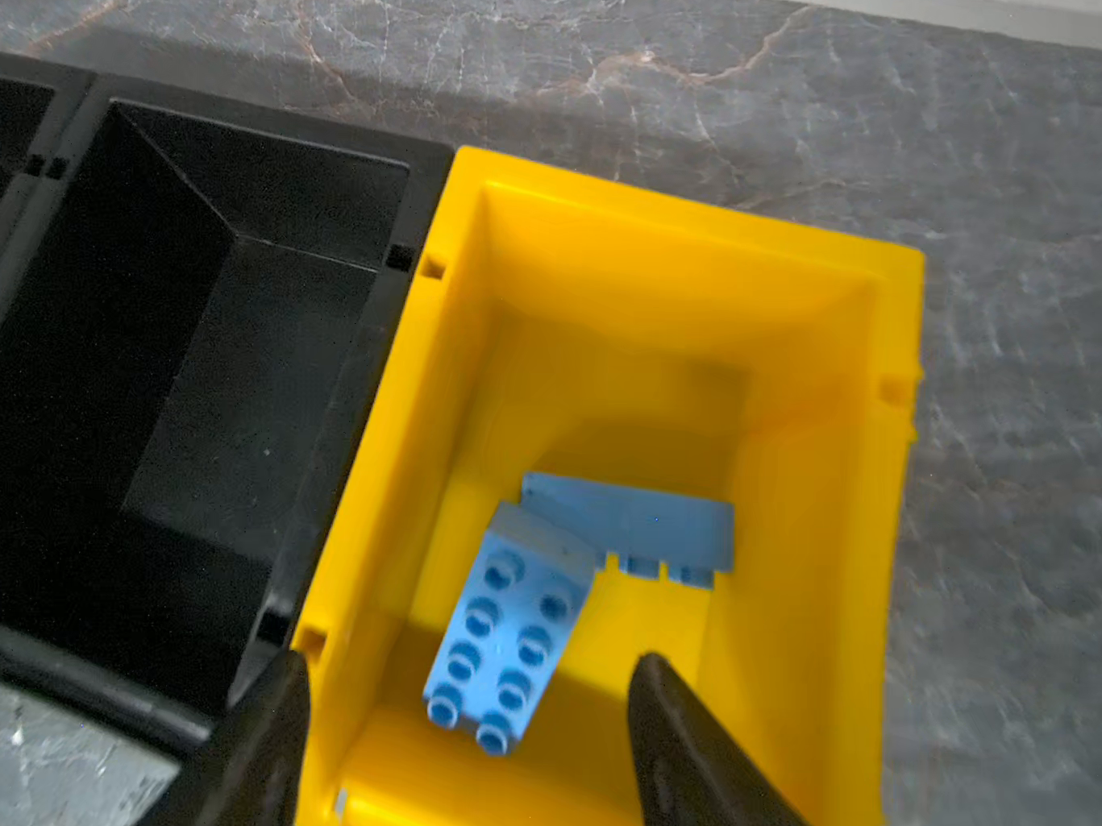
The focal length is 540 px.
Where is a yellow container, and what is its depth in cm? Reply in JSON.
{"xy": [636, 338], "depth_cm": 20.1}
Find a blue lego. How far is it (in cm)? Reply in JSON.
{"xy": [534, 570], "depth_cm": 14.5}
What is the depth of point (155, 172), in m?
0.19
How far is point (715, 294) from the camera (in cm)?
15.4
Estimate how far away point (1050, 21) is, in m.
0.24
